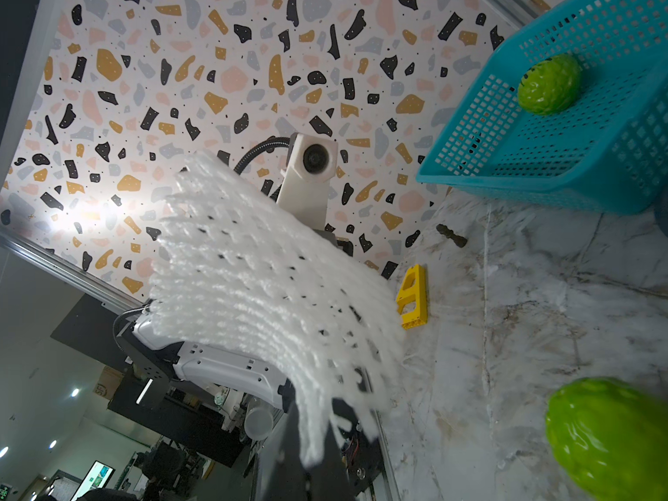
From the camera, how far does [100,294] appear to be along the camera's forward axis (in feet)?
2.373

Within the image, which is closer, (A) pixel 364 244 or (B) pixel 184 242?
(B) pixel 184 242

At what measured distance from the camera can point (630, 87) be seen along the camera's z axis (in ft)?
1.283

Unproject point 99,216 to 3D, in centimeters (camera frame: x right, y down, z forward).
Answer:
(-60.6, -8.2, 69.8)

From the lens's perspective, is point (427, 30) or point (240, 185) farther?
point (427, 30)

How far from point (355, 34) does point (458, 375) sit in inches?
25.52

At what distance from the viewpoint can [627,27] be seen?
38.5 centimetres

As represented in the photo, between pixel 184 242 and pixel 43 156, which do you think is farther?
pixel 43 156

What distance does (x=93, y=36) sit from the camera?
0.607 meters

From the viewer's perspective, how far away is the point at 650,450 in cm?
17.8

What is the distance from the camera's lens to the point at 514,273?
399mm

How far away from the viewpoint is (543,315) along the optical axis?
0.337 m

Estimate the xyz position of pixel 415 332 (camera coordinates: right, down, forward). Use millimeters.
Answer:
(136, 130, 514)

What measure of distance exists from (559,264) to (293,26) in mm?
644

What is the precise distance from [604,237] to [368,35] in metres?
0.565

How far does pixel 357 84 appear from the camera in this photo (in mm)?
666

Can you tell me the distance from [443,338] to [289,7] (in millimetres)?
681
